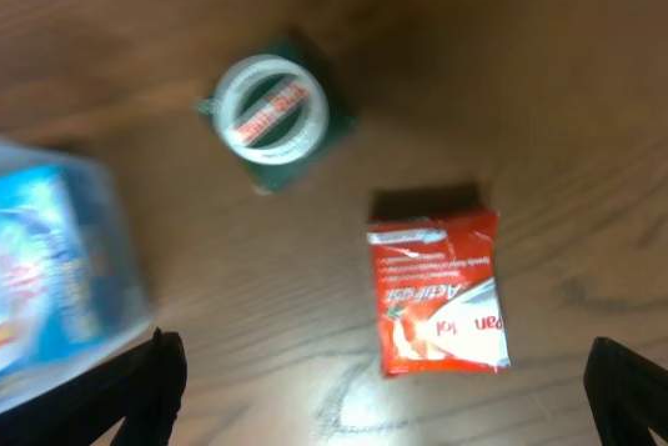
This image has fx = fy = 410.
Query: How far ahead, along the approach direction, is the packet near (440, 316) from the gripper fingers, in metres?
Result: 0.097
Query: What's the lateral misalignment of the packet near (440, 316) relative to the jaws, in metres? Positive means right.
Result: 0.028
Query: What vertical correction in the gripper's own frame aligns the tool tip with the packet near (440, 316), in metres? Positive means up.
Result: -0.061
